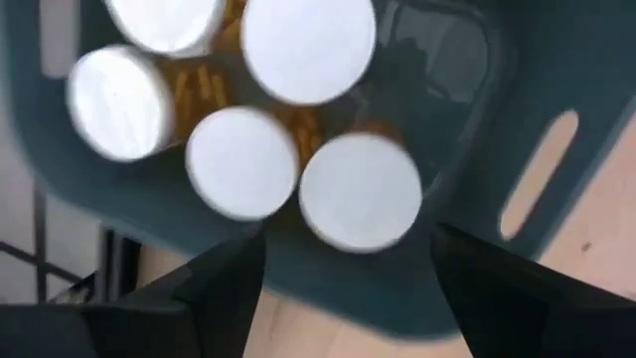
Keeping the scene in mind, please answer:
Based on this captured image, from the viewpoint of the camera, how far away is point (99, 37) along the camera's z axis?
0.14 metres

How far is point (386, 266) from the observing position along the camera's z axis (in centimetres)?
14.4

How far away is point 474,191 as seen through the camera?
0.15 metres

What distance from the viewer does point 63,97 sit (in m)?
0.14

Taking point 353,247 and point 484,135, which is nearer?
point 353,247

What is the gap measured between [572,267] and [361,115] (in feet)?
0.46

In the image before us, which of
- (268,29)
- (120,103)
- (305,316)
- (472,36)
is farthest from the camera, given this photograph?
(305,316)

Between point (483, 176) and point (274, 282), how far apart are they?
103 millimetres

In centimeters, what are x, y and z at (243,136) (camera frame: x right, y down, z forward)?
(-2.8, -1.6, 11.6)

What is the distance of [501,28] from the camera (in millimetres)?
144

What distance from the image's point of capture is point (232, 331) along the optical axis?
0.254 feet

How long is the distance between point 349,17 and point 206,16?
0.05 meters

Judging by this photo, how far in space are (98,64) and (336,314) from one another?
0.426 feet

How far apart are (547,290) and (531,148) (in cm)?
7.1

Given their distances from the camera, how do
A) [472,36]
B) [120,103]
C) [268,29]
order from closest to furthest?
[268,29] < [120,103] < [472,36]

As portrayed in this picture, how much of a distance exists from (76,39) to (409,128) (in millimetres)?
159

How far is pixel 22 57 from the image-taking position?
12.4 centimetres

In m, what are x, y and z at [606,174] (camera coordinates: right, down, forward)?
(0.140, -0.004, 0.156)

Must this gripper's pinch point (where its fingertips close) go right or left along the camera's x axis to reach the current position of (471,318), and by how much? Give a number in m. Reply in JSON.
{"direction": "right", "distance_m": 0.029}

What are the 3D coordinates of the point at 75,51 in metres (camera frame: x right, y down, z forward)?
(-0.107, -0.057, 0.138)

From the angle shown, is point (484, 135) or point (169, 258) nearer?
point (484, 135)

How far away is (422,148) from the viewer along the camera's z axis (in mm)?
170

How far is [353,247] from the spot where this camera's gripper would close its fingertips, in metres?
0.01

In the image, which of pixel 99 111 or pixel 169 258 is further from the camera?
pixel 169 258

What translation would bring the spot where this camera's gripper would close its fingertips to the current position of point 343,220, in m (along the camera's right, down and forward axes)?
(-0.002, -0.005, 0.009)

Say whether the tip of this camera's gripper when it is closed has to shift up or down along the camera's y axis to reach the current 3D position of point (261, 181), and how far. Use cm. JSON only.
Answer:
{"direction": "up", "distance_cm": 1.9}

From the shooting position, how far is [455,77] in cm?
15.7
